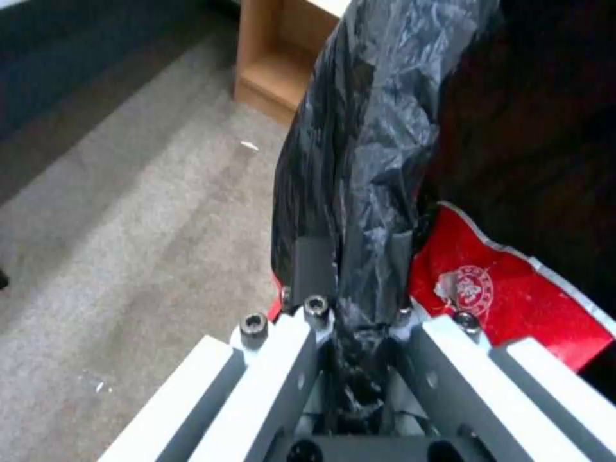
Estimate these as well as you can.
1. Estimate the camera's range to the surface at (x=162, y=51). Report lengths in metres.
0.977 m
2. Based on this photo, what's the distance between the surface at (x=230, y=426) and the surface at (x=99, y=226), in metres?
0.679 m
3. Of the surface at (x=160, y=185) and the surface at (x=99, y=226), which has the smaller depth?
the surface at (x=99, y=226)
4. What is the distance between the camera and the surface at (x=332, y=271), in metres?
0.104 m
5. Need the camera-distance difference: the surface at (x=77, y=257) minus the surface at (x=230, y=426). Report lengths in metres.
0.508 m
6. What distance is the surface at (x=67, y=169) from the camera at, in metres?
0.661 m
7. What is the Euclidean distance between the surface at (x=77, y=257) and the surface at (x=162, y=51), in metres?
0.617 m
